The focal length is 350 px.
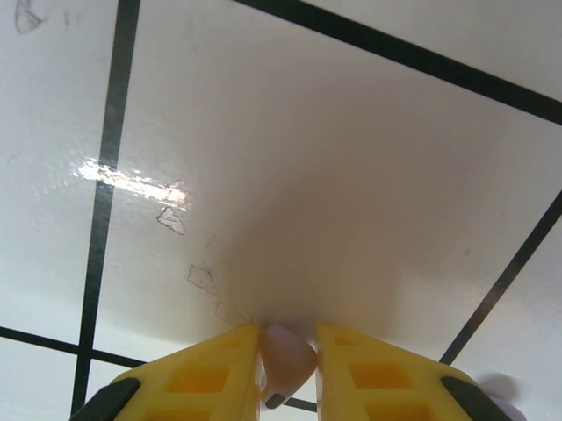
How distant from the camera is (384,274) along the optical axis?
0.09m

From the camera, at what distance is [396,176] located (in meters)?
0.08

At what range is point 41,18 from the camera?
0.06m

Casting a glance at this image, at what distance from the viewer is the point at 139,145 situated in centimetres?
7.4

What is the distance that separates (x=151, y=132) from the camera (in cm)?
7.2

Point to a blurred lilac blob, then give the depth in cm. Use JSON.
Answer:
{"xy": [510, 409], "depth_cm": 9.9}

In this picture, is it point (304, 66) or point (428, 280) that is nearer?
point (304, 66)

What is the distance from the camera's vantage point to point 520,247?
0.272ft

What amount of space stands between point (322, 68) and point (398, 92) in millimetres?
16

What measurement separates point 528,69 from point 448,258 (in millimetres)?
43

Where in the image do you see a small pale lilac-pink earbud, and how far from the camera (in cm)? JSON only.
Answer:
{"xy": [287, 361], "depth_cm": 8.8}

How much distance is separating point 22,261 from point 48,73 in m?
0.05

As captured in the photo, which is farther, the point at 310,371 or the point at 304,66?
the point at 310,371

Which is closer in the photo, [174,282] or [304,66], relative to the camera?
[304,66]

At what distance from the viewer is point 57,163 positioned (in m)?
0.08

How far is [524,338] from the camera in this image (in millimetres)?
95

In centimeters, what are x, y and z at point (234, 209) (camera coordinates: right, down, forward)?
(-1.0, -0.1, 8.0)

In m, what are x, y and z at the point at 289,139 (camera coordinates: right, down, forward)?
(0.002, -0.016, 0.073)

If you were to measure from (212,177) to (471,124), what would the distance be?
0.181 feet
